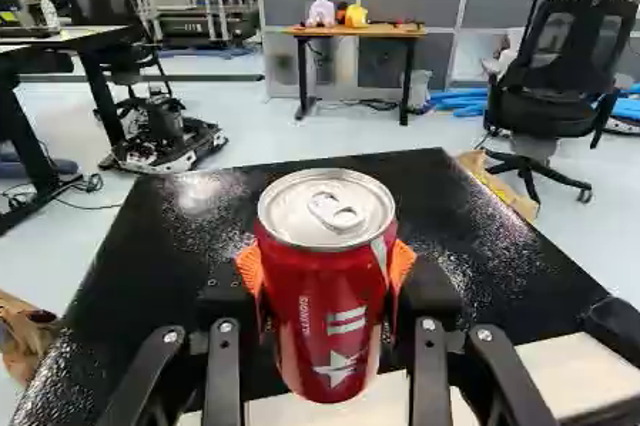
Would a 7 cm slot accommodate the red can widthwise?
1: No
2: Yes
2

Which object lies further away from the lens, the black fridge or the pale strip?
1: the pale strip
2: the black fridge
2

